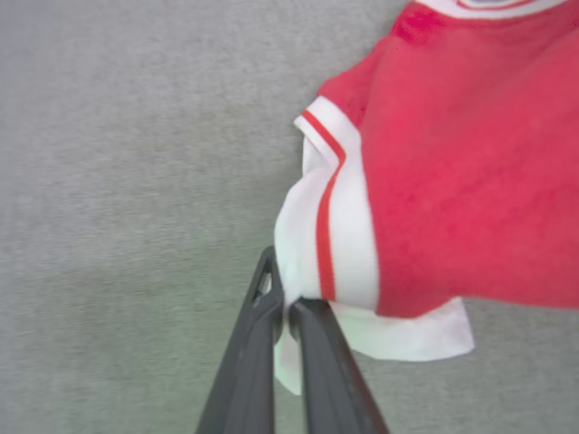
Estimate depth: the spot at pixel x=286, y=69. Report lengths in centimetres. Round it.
16 cm
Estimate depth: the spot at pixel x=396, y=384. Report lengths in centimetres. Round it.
14 cm
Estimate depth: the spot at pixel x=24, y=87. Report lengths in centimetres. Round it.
18 cm
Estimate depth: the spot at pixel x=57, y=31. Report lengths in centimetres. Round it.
19 cm
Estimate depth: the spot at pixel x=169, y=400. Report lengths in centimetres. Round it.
14 cm
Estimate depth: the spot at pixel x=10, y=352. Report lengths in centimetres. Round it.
15 cm
